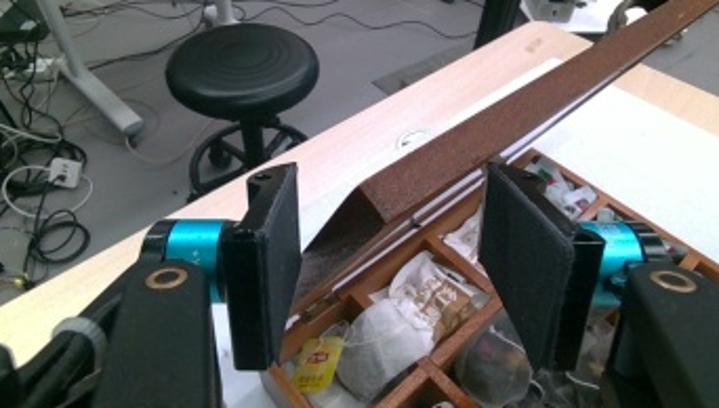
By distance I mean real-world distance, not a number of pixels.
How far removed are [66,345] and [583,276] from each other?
7.9 centimetres

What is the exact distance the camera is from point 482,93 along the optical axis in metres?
0.526

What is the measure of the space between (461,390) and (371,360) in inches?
1.94

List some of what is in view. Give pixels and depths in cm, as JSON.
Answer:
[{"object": "black stool", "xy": [242, 70], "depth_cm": 89.7}]

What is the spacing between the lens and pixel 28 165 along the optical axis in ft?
4.214

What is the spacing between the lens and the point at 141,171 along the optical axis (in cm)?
130.2

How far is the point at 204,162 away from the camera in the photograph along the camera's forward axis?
1312mm

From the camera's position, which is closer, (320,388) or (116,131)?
(320,388)

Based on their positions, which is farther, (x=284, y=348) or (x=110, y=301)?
(x=284, y=348)

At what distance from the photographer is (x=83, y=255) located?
43.88 inches

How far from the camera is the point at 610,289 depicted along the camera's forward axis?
78 mm

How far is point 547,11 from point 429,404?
1.949 m

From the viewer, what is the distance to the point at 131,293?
0.066 m

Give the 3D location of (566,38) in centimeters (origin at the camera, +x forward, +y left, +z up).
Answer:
(62.5, -28.5, 22.7)

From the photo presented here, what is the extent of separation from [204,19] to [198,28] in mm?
43

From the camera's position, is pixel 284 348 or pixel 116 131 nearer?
pixel 284 348

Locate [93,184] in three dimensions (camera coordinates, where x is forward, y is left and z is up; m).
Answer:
(1.261, 0.747, 0.056)

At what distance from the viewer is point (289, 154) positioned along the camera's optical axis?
17.35 inches
